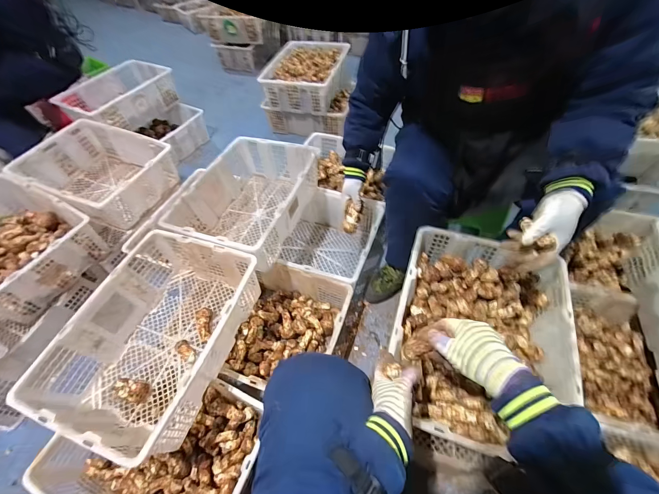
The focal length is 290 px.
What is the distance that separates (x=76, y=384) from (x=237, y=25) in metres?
2.269

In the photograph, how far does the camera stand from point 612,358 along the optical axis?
0.761 m

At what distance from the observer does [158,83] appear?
4.850 ft

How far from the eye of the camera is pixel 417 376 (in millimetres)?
471

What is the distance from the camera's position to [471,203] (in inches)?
35.36

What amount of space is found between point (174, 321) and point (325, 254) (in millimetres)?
563

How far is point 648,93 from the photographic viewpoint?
52.0cm

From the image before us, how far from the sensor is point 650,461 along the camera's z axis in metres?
0.621

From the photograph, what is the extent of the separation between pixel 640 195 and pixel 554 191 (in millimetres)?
947

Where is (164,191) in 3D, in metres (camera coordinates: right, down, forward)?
(-0.692, -0.235, 1.215)

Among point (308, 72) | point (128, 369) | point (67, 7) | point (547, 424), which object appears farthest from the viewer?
point (67, 7)

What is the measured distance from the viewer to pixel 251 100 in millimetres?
2093

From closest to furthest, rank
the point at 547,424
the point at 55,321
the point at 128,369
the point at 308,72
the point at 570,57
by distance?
the point at 547,424
the point at 570,57
the point at 128,369
the point at 55,321
the point at 308,72

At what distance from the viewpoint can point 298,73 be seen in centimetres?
149.0

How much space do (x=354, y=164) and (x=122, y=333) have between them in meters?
0.834

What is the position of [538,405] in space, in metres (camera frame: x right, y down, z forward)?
(0.244, 0.185, 0.338)

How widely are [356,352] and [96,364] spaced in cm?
72.0

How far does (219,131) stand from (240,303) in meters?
1.486

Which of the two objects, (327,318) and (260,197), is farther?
(260,197)

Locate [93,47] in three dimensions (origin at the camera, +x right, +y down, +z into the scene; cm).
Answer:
(-138.6, -116.8, 169.8)

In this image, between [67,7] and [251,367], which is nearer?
[251,367]

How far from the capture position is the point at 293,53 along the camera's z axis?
5.265 feet

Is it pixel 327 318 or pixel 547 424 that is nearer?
pixel 547 424
